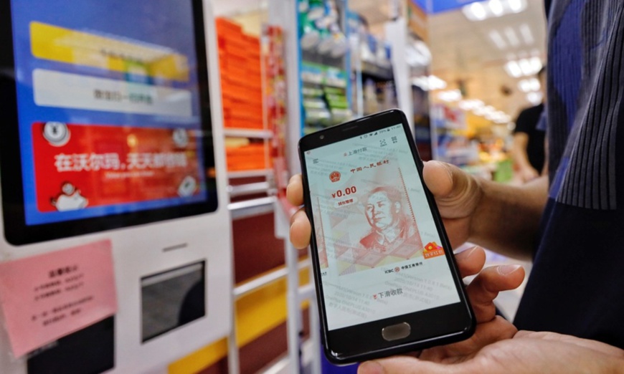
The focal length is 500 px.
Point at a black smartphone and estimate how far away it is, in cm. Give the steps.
Pixel: (379, 243)
Opposite edges: (351, 122), (404, 350)
Apparent size = sqrt((404 - 351)^2 + (350 - 122)^2) = 234 px
Physical size: about 15.0 cm
Depth = focal length * physical size / apparent size = 500 * 15.0 / 234 = 32.1 cm
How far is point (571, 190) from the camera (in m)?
0.29
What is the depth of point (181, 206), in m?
0.46
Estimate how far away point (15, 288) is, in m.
0.34
